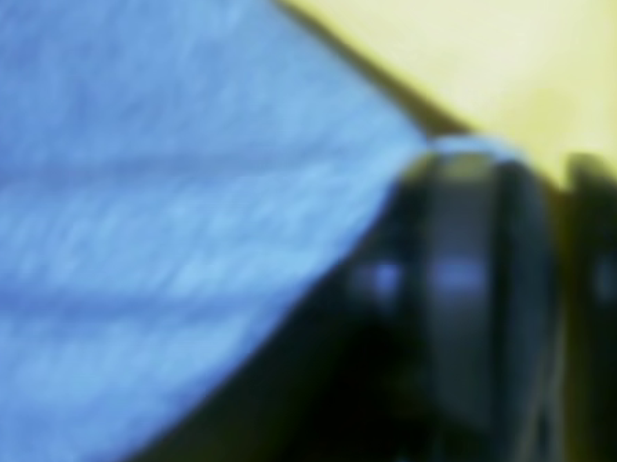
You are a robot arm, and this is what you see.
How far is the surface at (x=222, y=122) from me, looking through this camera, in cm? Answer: Approximately 20.1 centimeters.
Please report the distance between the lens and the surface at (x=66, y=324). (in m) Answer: Approximately 0.201 meters.
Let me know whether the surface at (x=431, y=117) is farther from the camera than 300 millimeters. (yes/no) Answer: No.
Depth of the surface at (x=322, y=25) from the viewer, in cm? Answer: Approximately 22.4 centimeters.
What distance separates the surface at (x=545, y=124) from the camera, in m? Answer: Approximately 0.193 meters.
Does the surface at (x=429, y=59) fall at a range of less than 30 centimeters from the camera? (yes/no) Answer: Yes.
